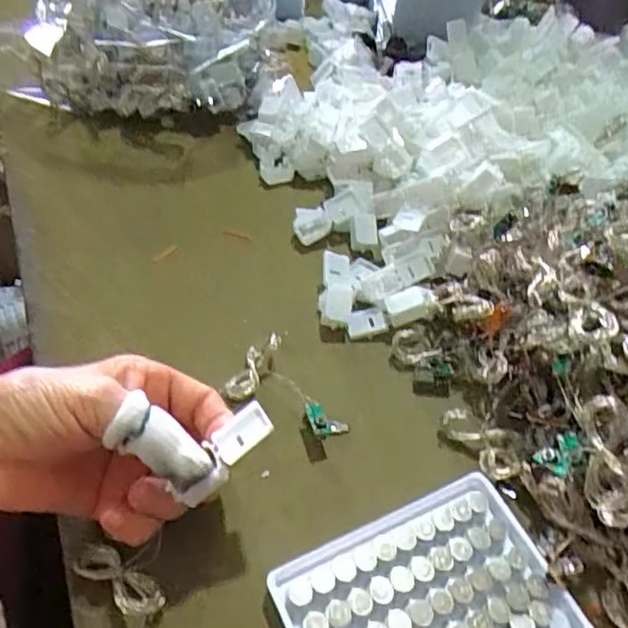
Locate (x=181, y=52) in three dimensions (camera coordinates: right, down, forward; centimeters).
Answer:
(-11.2, -22.0, 50.6)

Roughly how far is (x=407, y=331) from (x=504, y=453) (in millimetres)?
98

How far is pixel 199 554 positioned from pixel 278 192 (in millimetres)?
289

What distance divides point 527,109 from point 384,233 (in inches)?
7.49

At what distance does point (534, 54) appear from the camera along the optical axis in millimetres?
574

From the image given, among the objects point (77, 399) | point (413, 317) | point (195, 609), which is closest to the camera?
point (77, 399)

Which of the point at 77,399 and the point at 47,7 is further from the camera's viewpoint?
the point at 47,7

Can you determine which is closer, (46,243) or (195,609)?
(195,609)

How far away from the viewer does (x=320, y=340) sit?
39.8 centimetres

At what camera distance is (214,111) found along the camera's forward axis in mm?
526

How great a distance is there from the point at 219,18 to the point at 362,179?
0.592 feet

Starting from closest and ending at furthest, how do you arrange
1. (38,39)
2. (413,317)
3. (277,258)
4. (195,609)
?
1. (195,609)
2. (413,317)
3. (277,258)
4. (38,39)

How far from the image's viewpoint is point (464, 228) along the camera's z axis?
16.42 inches

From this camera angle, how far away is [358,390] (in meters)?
0.380

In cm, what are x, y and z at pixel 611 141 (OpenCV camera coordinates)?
(24.8, -14.4, 50.2)

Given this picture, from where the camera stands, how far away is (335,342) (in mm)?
397

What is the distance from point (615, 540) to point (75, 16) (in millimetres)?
583

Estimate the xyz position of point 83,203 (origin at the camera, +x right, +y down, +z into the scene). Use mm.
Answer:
(-183, -87, 478)

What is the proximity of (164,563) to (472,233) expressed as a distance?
0.283 m

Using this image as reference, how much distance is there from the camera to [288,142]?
0.507 meters

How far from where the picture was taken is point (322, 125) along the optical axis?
509 mm

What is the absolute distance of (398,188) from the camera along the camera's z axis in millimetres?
460

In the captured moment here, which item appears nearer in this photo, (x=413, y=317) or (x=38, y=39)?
(x=413, y=317)
